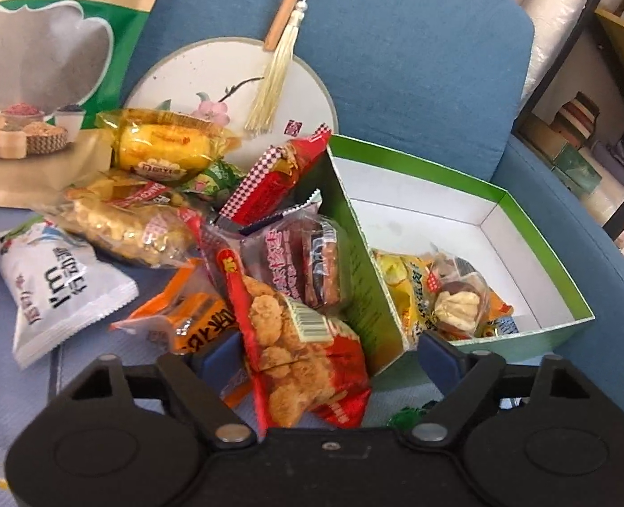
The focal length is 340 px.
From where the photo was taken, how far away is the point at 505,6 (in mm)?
280

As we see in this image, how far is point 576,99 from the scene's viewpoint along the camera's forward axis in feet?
1.34

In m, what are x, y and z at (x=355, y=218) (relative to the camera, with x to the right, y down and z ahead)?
(0.027, -0.022, 0.206)

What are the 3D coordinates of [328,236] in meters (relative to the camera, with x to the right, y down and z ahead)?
(0.010, -0.010, 0.203)

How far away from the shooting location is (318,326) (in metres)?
0.16

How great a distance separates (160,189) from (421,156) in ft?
0.89

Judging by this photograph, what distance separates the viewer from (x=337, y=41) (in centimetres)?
25.1

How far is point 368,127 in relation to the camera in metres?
0.31

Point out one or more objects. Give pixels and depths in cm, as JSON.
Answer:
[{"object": "red cookie bag", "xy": [295, 344], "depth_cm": 14.5}]

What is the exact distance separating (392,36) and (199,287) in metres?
0.28

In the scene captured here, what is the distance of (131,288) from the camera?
0.16 meters

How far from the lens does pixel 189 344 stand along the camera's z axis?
14.0cm

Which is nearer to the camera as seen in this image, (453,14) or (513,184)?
(453,14)

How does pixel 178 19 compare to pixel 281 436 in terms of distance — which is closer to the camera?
pixel 281 436

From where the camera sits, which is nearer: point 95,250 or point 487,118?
point 95,250

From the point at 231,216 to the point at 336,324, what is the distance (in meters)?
0.10

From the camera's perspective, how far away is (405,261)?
233 millimetres

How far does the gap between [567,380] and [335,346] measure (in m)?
0.10
